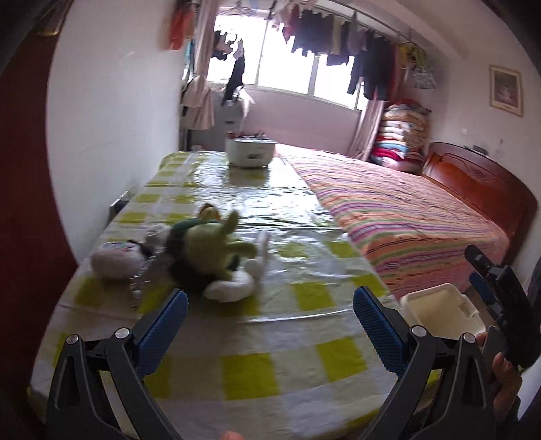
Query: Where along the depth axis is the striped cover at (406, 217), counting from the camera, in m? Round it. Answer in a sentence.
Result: The striped cover at (406, 217) is at a depth of 0.63 m.
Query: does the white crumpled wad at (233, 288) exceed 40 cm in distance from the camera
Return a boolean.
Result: false
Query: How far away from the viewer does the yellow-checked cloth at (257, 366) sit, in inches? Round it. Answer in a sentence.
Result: The range from the camera to the yellow-checked cloth at (257, 366) is 7 in.
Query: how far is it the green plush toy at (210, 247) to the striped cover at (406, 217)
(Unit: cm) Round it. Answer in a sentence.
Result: Between the green plush toy at (210, 247) and the striped cover at (406, 217), the distance is 69 cm.
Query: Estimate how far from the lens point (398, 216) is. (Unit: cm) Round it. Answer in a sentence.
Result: Seen from the camera, point (398, 216) lies at a depth of 61 cm.
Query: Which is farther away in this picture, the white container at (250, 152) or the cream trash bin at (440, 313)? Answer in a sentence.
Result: Between the white container at (250, 152) and the cream trash bin at (440, 313), the one lying at greater depth is the white container.
